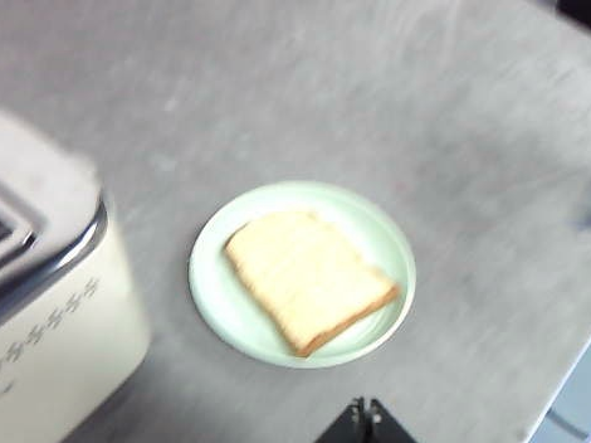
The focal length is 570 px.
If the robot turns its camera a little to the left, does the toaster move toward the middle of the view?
Yes
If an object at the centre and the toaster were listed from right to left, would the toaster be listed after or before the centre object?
After
